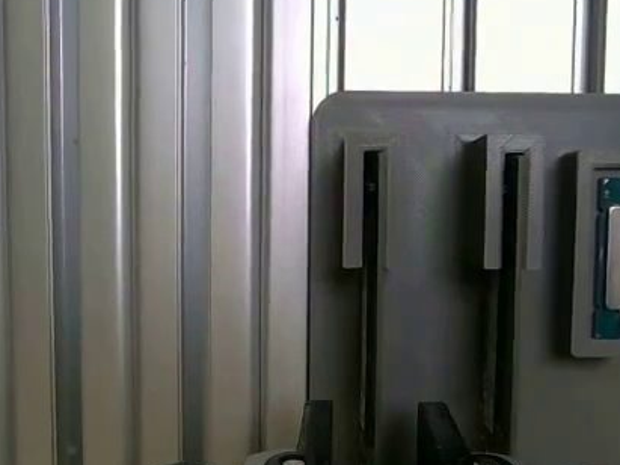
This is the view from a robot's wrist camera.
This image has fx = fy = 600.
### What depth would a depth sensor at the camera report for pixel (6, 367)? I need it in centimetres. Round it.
19 cm.

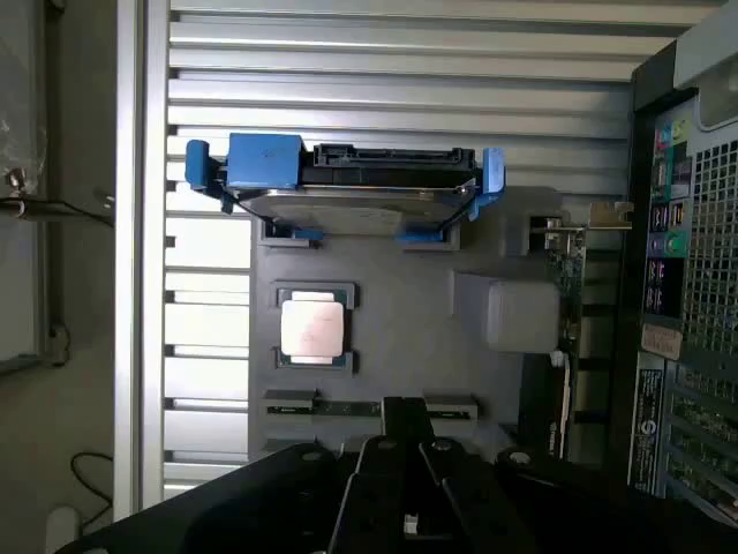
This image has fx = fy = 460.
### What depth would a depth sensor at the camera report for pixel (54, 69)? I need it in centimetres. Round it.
118 cm.

